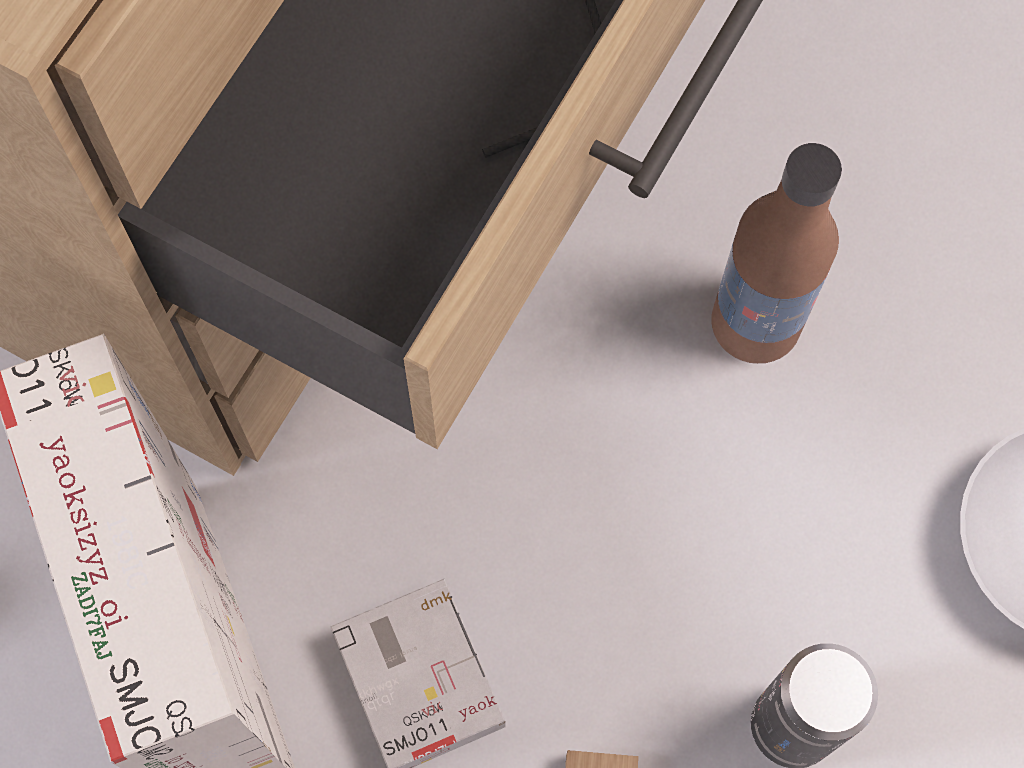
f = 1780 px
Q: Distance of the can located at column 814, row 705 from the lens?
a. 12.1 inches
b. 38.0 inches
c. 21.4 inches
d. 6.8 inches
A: b. 38.0 inches
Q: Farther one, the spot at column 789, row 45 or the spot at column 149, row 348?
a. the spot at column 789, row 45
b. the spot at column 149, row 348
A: a. the spot at column 789, row 45
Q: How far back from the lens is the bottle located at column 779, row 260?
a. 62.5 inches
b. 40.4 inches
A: b. 40.4 inches
